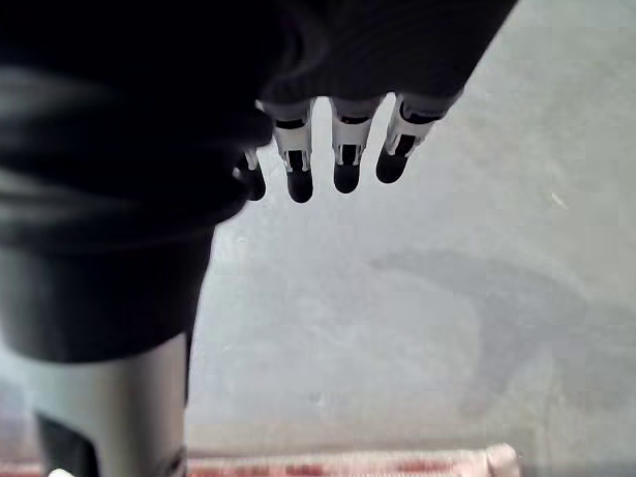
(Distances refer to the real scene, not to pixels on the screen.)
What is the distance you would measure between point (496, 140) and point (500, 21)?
299mm

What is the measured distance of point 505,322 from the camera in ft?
0.905

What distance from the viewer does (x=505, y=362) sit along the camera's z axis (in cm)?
26.6

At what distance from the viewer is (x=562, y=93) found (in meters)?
0.365

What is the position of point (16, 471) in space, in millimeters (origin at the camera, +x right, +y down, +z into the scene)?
(-196, 151, 188)

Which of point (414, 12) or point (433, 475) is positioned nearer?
point (414, 12)

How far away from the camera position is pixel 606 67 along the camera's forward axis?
392mm

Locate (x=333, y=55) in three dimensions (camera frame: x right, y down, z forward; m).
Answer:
(0.003, -0.037, 0.066)

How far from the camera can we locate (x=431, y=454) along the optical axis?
0.771 feet

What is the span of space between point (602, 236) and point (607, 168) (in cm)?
8.3

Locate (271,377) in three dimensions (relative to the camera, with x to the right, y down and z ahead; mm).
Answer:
(-35, 104, 231)

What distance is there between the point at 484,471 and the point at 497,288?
0.476 feet

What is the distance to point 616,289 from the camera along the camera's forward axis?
305mm

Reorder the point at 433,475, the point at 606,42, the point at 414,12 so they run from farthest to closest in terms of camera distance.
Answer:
1. the point at 606,42
2. the point at 433,475
3. the point at 414,12

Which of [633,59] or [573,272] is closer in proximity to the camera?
[573,272]

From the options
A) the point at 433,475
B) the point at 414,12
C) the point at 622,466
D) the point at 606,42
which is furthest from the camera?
the point at 606,42

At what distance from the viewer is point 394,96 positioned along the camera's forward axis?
322 millimetres

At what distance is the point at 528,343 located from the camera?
10.81 inches

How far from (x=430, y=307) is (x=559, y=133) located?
0.249 m

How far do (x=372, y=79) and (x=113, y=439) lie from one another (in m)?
0.106

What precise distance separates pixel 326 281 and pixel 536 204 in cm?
22.6

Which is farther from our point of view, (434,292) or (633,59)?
(633,59)

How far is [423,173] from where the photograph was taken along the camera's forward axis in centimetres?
30.4
